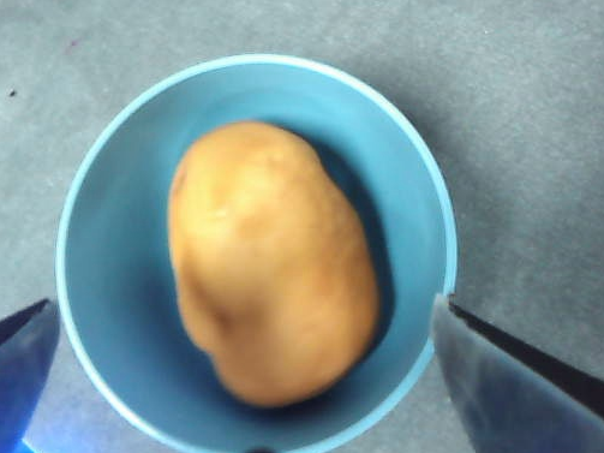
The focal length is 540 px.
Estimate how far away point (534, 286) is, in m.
0.193
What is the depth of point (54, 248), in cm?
23.5
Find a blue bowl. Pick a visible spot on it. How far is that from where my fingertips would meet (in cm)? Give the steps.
Where the fingertips would meet: pixel (253, 311), depth ≈ 13.4 cm
Blue bowl: pixel (137, 353), depth ≈ 17.7 cm
Forward = object depth − fingertip depth = 17.7 − 13.4 = 4.3 cm
Right of the fingertips ≈ -3.8 cm
Down from the fingertips ≈ 2.2 cm
Straight-line distance = √(forward² + right² + down²) = √(4.3² + (-3.8)² + 2.2²) = 6.1 cm
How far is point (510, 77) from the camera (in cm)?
20.9
